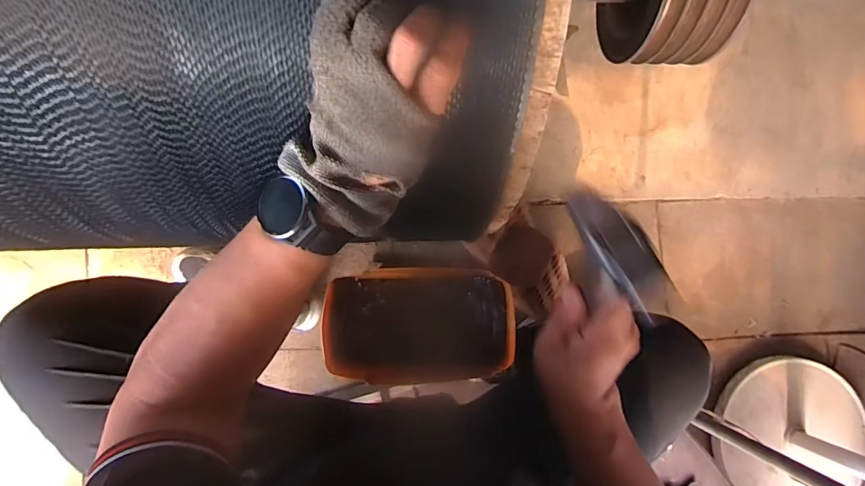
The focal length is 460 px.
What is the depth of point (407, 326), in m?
0.527
